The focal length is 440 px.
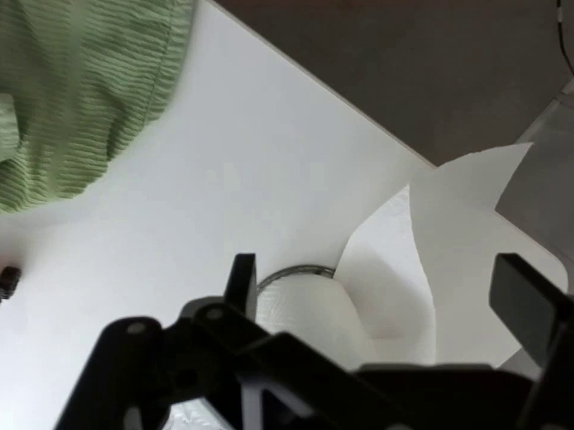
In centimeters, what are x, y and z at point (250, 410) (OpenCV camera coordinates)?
(-0.8, 4.4, 9.7)

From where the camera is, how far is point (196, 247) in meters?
0.401

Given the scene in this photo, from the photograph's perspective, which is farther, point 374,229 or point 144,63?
point 374,229

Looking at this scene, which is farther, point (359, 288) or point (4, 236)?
point (359, 288)

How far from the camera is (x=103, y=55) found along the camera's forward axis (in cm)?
31.2

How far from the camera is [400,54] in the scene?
1.112 meters

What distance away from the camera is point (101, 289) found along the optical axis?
41.0 cm

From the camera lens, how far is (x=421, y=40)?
3.623 ft

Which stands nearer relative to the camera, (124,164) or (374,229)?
(124,164)

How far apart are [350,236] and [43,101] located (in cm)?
27.5

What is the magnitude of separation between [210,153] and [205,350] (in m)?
0.267

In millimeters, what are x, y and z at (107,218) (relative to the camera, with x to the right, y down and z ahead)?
(-152, 3, 376)

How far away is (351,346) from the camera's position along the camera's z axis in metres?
0.354

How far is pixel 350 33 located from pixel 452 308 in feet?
2.643

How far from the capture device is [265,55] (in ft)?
1.078

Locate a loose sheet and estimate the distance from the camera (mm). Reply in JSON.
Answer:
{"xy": [385, 275], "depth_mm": 442}

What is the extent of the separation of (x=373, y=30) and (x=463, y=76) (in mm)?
282

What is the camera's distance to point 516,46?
1.146m
